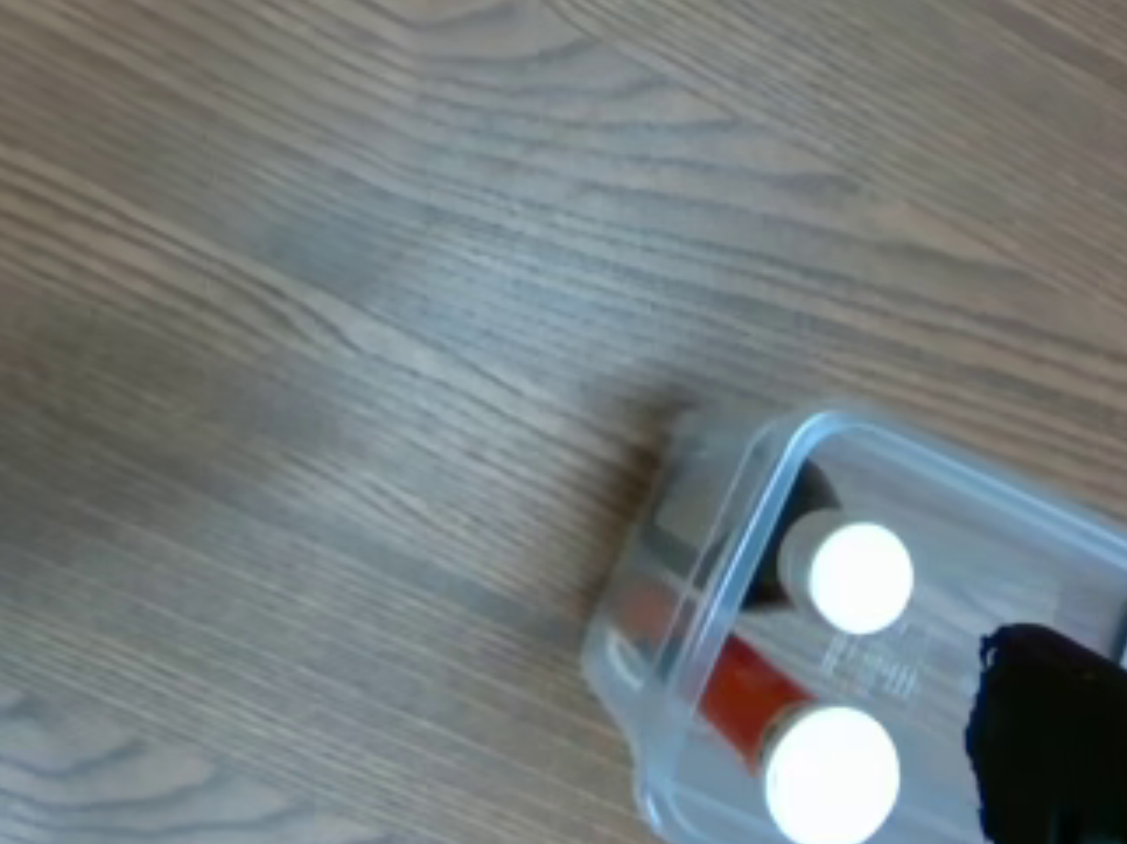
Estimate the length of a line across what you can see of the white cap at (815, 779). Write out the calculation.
Real size ≈ 3.4 cm
Edges: (764, 779), (897, 779)
Size in pixels = 897 - 764 = 133 px
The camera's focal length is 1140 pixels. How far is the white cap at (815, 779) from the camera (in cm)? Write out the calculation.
Depth = focal length × real size / size in pixels = 1140 × 3.4 / 133 = 29.1 cm
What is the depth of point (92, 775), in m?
0.376
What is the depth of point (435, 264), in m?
0.397
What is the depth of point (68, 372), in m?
0.375
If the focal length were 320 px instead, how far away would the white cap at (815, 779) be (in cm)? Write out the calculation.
Depth = focal length × real size / size in pixels = 320 × 3.4 / 133 = 8.2 cm
